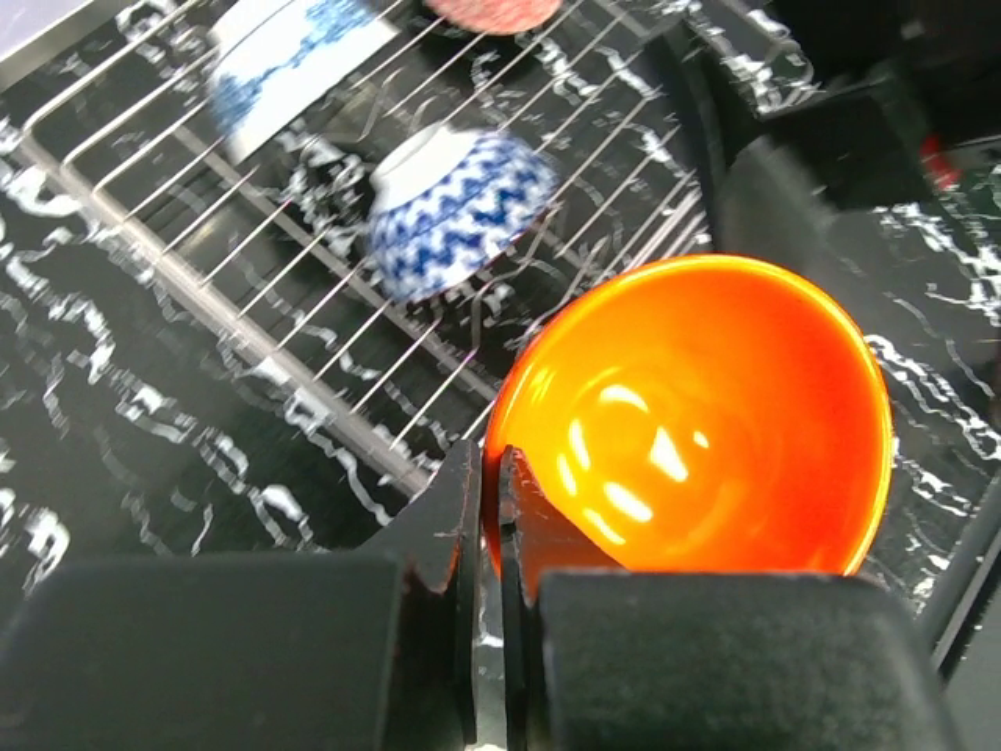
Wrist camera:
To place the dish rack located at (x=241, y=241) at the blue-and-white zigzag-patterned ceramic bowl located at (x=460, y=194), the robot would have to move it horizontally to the right in the image.
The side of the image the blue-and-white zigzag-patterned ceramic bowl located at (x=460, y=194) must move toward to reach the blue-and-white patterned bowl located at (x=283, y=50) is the left.
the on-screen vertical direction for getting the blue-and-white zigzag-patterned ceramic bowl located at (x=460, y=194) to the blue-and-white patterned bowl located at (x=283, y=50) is up
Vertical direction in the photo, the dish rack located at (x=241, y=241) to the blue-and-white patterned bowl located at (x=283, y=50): up.
